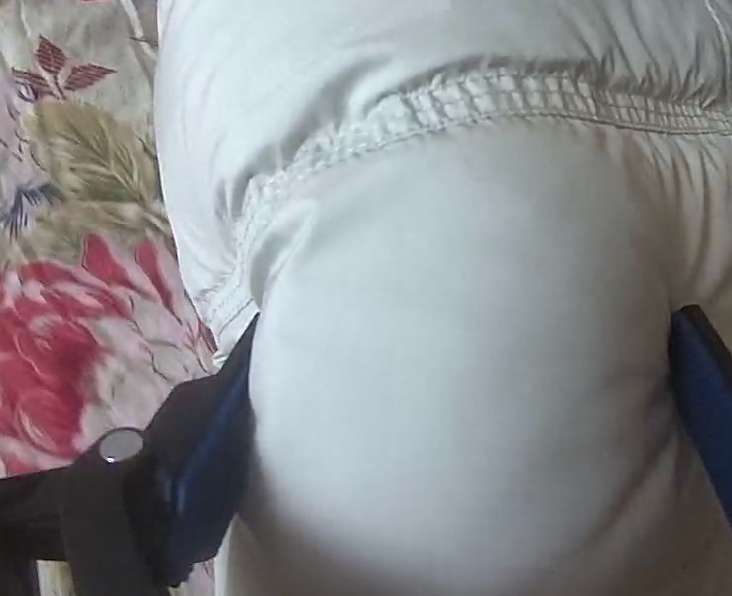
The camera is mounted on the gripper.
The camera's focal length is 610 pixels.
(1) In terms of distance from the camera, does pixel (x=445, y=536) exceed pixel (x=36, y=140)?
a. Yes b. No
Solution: b
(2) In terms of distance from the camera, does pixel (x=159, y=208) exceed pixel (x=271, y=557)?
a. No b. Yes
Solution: b
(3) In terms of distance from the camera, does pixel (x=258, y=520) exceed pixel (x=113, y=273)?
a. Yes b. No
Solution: b
